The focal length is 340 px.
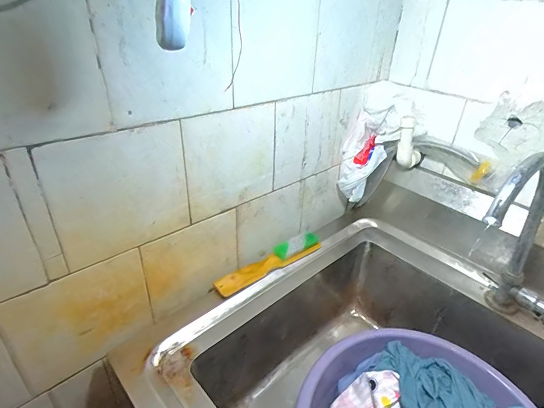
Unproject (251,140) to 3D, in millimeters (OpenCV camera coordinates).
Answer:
(-28, -92, 480)

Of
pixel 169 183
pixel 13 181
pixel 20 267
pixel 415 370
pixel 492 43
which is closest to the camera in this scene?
pixel 13 181

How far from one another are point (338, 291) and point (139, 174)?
18.85 inches

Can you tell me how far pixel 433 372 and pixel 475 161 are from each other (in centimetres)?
34.8

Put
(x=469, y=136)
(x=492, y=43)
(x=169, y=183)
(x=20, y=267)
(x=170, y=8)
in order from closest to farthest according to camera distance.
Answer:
1. (x=170, y=8)
2. (x=20, y=267)
3. (x=169, y=183)
4. (x=492, y=43)
5. (x=469, y=136)

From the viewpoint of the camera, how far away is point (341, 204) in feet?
2.37

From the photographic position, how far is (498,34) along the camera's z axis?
0.51 m

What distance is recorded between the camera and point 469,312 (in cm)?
57.1

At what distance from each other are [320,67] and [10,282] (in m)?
0.47

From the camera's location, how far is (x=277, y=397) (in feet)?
2.00

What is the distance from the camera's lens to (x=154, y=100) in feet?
1.19

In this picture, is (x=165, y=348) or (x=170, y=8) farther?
(x=165, y=348)

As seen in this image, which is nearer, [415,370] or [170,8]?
[170,8]

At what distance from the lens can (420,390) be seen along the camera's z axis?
45.2cm

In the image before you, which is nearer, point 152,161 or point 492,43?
point 152,161

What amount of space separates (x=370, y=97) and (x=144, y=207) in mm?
430

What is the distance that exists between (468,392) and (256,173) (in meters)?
0.42

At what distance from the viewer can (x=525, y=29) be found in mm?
480

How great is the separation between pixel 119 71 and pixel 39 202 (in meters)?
0.15

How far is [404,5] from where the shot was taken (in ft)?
1.93

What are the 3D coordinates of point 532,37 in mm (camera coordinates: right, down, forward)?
(385, -246, 476)

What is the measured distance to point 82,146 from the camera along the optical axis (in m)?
0.33

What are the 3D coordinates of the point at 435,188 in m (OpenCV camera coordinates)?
(0.307, -0.030, 0.619)
